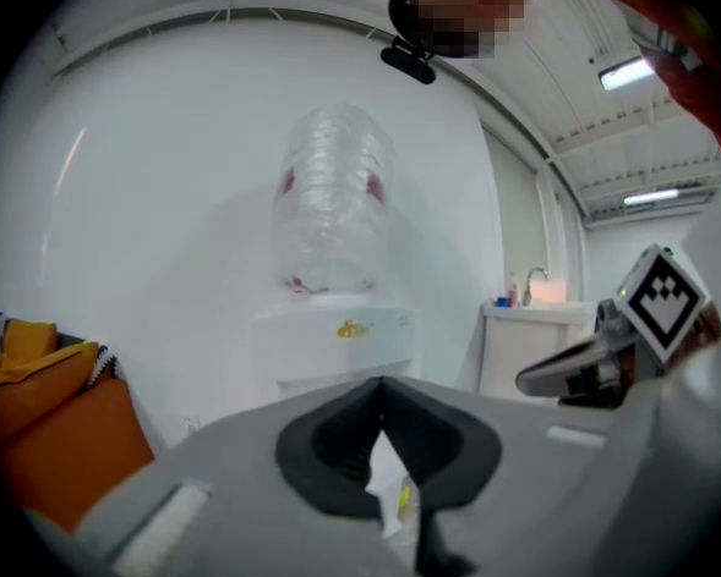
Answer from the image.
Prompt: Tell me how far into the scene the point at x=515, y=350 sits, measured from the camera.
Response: I'd estimate 0.700m.

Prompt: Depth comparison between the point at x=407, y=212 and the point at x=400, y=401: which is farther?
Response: That would be the point at x=407, y=212.

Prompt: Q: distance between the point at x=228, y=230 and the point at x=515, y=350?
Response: 1.240m or so.

